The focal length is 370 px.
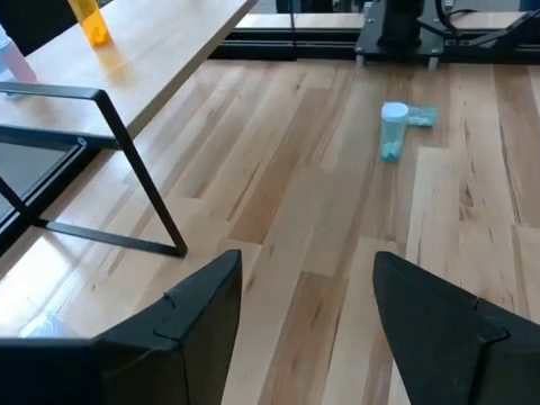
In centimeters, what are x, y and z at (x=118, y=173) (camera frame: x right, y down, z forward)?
(-19.2, -3.6, 46.9)

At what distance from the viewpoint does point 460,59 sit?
0.528 meters

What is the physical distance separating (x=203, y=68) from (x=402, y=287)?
0.630 m

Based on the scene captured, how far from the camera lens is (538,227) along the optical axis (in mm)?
321

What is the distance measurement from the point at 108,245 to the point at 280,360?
0.728 ft

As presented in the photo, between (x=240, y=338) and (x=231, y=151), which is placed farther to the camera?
(x=231, y=151)

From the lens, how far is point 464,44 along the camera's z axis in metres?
0.517

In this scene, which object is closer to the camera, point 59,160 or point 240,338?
point 240,338

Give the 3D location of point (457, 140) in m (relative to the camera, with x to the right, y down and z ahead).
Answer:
(0.219, -0.073, 0.417)

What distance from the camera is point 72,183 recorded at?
46.8 centimetres

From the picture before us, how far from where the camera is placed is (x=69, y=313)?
338 mm

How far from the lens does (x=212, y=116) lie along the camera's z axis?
530 millimetres

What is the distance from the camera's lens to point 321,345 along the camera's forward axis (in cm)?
28.1

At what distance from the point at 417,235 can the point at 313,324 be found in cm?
13.1

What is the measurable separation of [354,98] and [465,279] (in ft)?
0.984

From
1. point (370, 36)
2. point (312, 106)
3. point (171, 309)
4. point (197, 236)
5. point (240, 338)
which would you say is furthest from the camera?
point (370, 36)

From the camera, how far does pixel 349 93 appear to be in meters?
0.517

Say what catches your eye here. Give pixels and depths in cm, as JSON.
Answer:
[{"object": "green bottle", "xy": [394, 126], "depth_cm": 37.7}]
